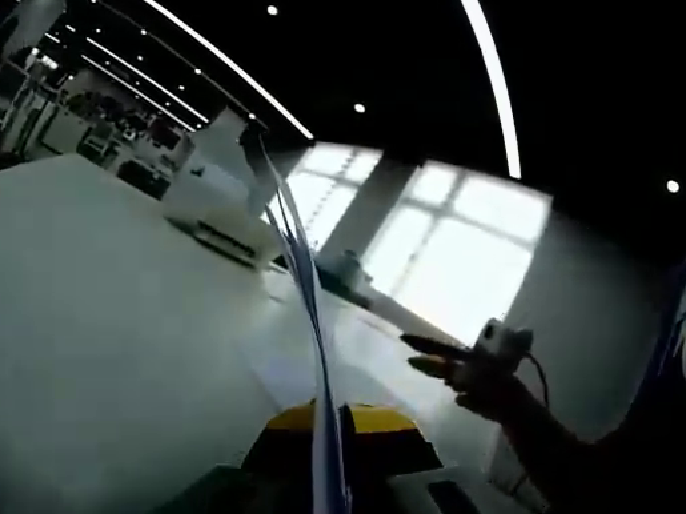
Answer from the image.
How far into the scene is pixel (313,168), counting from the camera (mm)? I'd say 4623 mm.
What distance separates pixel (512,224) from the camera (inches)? The depth is 99.0 in.
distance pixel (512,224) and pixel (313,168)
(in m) Roughly 3.284 m.
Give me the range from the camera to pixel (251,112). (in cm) The depth is 488.9 cm.
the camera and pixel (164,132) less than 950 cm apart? Yep
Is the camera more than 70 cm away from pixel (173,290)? Nope
